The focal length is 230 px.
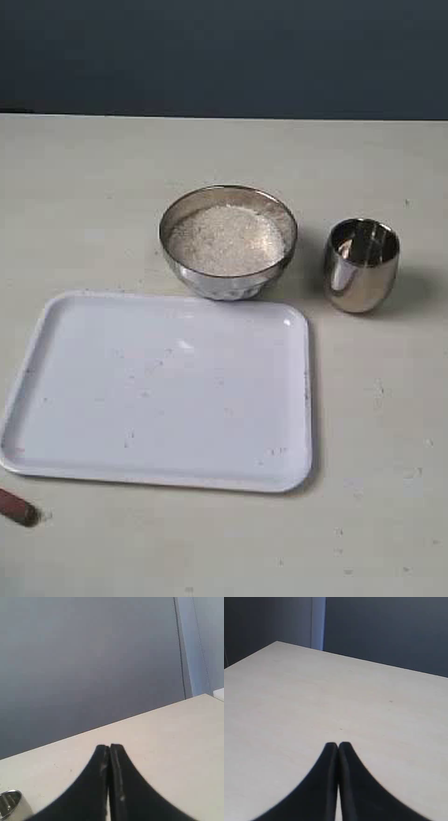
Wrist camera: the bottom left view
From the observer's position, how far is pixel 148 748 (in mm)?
505

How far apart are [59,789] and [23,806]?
0.098 meters

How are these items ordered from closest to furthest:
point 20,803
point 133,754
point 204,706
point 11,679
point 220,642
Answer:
point 20,803, point 133,754, point 204,706, point 11,679, point 220,642

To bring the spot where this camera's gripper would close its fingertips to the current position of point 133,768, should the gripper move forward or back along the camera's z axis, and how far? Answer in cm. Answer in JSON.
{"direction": "back", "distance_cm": 2.9}

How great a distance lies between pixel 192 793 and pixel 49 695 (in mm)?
587

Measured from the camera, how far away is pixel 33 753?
63.9cm

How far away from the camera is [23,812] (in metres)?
0.377

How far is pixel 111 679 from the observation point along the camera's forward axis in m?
0.846

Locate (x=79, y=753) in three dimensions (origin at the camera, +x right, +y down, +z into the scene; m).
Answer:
(-0.079, 0.108, 0.572)

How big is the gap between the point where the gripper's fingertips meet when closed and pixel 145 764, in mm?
357

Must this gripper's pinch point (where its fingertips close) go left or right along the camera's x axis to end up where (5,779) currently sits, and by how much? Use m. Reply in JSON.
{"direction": "left", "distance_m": 0.254}

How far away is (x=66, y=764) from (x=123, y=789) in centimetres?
49.0

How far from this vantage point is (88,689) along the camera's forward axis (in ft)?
2.743

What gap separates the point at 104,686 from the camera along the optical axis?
849 mm

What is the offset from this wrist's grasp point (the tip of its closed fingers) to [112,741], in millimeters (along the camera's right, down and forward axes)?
(3, 54, 455)

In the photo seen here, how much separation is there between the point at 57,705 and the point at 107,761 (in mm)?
762

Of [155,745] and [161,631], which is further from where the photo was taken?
[161,631]

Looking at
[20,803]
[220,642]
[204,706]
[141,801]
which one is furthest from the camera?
[220,642]

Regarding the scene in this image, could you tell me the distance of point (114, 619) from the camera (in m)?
0.759

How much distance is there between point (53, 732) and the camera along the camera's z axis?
87.4cm

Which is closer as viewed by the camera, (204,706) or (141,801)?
(141,801)

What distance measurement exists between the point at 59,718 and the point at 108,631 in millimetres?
357

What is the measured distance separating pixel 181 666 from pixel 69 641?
44.8 cm

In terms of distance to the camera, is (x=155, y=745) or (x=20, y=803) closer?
(x=20, y=803)

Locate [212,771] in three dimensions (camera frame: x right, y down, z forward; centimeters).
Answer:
(16.8, 10.5, 39.6)

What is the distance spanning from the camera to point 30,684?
0.777 meters

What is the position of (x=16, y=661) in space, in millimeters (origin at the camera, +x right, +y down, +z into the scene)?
(-305, -153, 732)
